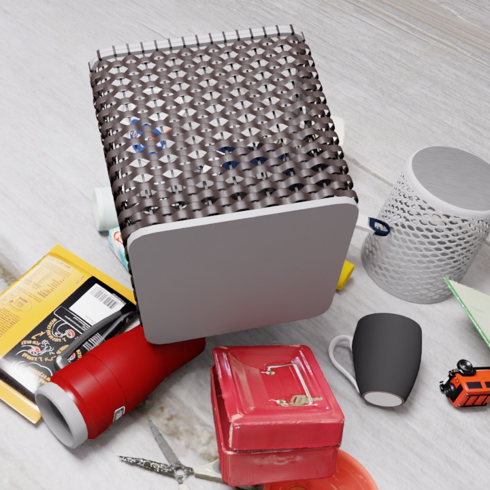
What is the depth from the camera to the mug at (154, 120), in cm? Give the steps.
Opposite edges: (116, 113), (194, 113)
Actual span across the view ≈ 13.2 cm
Apparent span = 194 − 116 = 78 px
Focal length ≈ 620 px
Distance from the camera = focal length × actual span / apparent span = 620 × 13.2 / 78 = 104.9 cm
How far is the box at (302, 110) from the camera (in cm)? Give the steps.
Opposite edges: (274, 132), (343, 119)
Actual span across the view ≈ 11.4 cm
Apparent span = √((343 − 274)² + (132 − 119)²) = 70 px
Distance from the camera = focal length × actual span / apparent span = 620 × 11.4 / 70 = 101.0 cm
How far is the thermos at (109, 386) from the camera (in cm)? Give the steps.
Opposite edges: (64, 445), (204, 338)
Actual span across the view ≈ 20.8 cm
Apparent span = √((204 − 64)² + (445 − 338)²) = 176 px
Distance from the camera = focal length × actual span / apparent span = 620 × 20.8 / 176 = 73.3 cm
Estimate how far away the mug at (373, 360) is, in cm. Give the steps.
Opposite edges: (380, 312), (381, 407)
Actual span across the view ≈ 12.2 cm
Apparent span = √((381 − 380)² + (407 − 312)²) = 95 px
Distance from the camera = focal length × actual span / apparent span = 620 × 12.2 / 95 = 79.6 cm
